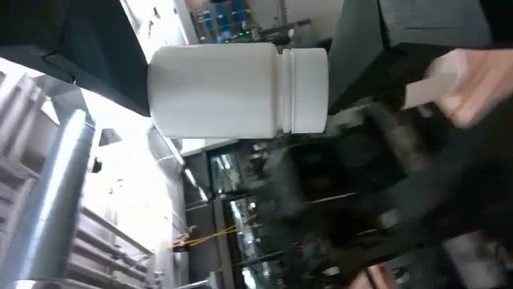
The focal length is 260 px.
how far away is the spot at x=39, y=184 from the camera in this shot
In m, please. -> 1.98 m
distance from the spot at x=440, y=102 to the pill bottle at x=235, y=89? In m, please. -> 0.70 m
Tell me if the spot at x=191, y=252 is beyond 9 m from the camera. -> no
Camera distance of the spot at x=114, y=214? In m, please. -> 3.20 m
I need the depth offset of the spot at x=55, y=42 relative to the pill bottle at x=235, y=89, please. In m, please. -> -0.04 m
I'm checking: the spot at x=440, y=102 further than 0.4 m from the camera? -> yes
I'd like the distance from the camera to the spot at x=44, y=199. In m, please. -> 1.87 m
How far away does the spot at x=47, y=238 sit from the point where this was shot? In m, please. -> 1.71 m
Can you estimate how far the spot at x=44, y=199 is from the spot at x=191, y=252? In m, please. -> 2.97 m
